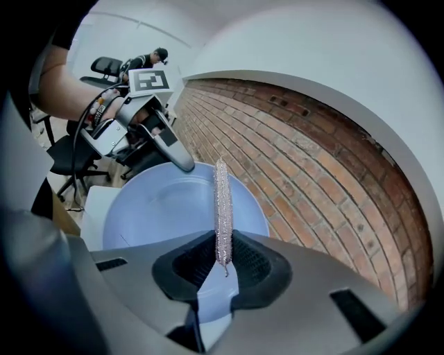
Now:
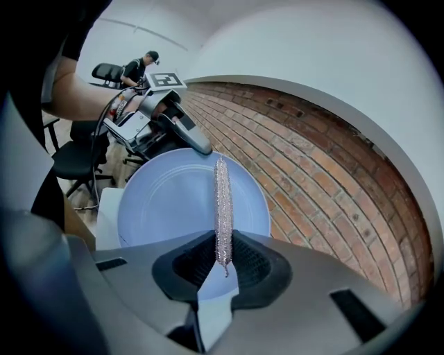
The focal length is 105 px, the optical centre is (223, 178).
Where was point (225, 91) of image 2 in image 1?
[226, 87]
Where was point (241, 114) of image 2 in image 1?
[242, 112]
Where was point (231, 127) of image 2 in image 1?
[231, 125]
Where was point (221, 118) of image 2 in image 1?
[221, 115]
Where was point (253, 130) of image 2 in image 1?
[254, 129]
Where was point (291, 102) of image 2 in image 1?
[296, 99]
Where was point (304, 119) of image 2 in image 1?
[310, 118]
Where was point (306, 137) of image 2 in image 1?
[312, 138]
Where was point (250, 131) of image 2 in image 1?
[251, 129]
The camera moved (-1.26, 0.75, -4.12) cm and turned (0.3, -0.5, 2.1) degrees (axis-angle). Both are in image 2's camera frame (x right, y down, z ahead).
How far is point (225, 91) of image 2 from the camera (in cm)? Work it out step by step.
In image 1: (226, 87)
Lens distortion: too large to triangulate
Depth by eye ≈ 77.5 cm
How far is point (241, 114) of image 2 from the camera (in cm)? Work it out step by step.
In image 1: (242, 112)
Lens distortion: too large to triangulate
Depth by eye ≈ 62.1 cm
